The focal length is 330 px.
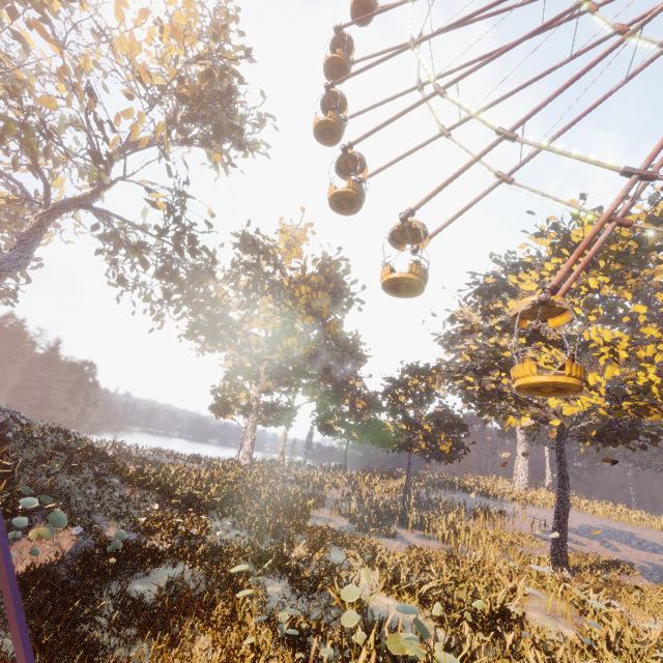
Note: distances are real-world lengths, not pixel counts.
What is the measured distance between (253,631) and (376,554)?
307 inches

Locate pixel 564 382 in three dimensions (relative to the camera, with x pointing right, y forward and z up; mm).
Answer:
(5919, 8438, -1305)

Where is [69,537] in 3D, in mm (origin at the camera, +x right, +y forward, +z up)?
(-8951, 11344, -7037)

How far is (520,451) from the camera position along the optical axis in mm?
51281

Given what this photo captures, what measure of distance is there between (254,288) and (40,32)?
1405 cm

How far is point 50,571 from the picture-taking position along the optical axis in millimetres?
9961

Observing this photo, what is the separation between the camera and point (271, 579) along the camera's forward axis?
11.4 meters

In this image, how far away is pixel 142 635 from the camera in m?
7.91

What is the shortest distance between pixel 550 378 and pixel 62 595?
14.1 meters

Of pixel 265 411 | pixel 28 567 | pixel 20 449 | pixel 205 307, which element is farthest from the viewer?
pixel 265 411

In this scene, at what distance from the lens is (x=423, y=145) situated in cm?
1606

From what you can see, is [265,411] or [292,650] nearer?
[292,650]

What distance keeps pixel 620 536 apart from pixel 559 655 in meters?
27.5

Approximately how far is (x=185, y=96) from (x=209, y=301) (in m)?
18.6

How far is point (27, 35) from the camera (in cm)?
1855

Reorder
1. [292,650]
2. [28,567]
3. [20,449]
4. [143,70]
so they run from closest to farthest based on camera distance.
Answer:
[292,650], [28,567], [20,449], [143,70]

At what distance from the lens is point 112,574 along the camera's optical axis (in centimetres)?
1012

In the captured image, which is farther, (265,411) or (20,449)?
(265,411)

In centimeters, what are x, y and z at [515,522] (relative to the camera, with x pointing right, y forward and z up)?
(1480, 2669, -1539)

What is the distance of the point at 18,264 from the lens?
1758 cm

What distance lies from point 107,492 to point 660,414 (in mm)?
26027

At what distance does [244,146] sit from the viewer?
1127 inches

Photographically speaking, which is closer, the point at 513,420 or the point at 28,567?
the point at 28,567
